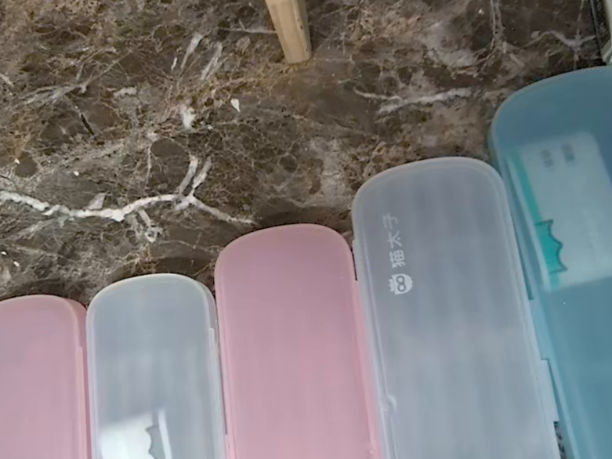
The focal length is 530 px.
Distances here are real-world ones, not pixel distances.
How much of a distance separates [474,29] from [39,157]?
0.896 ft

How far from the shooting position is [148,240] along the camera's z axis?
12.21 inches

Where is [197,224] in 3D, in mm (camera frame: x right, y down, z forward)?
(-66, -3, 307)

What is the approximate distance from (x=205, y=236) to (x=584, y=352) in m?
0.196

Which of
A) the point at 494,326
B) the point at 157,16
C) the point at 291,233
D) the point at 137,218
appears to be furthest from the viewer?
the point at 157,16

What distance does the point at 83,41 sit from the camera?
34.0 centimetres

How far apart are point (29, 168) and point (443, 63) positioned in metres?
0.262

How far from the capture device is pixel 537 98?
0.905 feet

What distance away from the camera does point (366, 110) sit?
0.304 meters

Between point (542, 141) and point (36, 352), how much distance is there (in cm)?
29.4

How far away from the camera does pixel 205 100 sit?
0.320 meters

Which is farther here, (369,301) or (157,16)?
(157,16)

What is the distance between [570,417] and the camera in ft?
0.817

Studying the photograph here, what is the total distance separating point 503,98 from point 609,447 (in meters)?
0.163

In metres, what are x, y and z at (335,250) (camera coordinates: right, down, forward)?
(0.013, 0.010, 0.278)

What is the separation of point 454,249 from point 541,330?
2.01 inches

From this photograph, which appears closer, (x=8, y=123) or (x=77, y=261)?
(x=77, y=261)

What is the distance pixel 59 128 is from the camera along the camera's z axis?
0.331 m

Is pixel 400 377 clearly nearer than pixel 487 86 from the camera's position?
Yes

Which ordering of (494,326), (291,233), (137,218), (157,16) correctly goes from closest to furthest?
(494,326)
(291,233)
(137,218)
(157,16)

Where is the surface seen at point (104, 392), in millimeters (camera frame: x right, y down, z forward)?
(-114, 85, 283)

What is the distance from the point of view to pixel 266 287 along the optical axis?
0.278 m

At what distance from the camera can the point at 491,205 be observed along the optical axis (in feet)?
0.879
